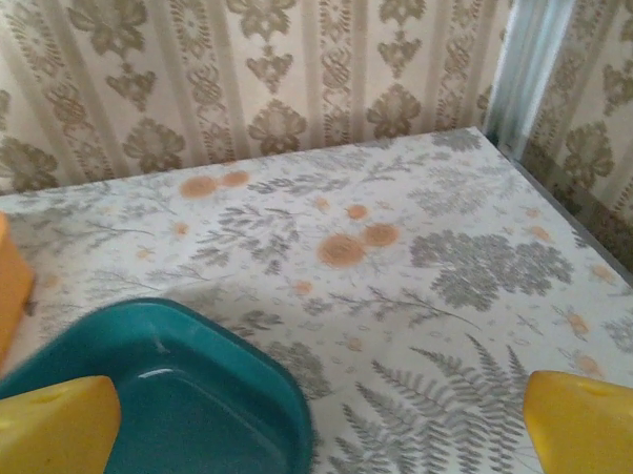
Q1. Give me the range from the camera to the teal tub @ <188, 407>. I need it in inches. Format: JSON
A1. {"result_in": 10.3}

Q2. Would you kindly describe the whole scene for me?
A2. The view looks across a pale table surface printed with grey leaves and orange round shapes, towards a wall covered in beige and brown ornamental wallpaper. A teal container is at the lower left, and part of an orange object shows at the left edge. Two yellow gripper fingers reach in from the bottom corners.

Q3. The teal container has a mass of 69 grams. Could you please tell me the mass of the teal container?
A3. The teal container has a mass of 69 grams.

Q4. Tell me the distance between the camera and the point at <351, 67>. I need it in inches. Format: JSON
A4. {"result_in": 17.7}

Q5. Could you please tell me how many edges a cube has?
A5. A cube has 12 edges.

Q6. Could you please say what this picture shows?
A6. A teal plastic tub sits on a table surface with a botanical print, in front of patterned wallpaper, with yellow gripper fingers at the lower edges.

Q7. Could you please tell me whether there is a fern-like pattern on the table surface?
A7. Yes, the table surface has fern-like leaves printed on it.

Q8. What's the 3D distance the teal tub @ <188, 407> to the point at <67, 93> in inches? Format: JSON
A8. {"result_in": 13.3}

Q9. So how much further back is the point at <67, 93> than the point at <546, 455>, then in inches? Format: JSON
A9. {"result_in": 12.7}

